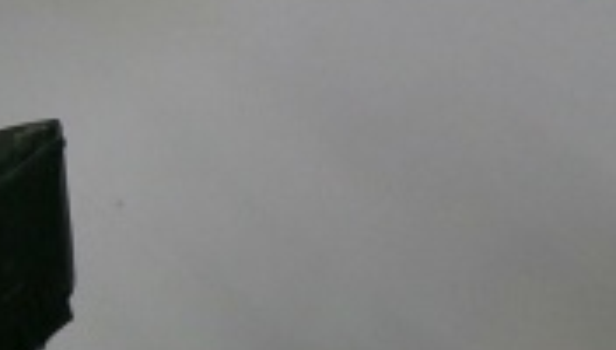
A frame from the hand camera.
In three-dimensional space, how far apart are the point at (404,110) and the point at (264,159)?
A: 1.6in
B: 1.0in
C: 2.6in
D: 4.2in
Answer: A
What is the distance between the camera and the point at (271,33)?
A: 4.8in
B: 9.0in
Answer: B
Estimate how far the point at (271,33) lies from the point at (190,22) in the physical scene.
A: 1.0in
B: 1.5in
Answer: A
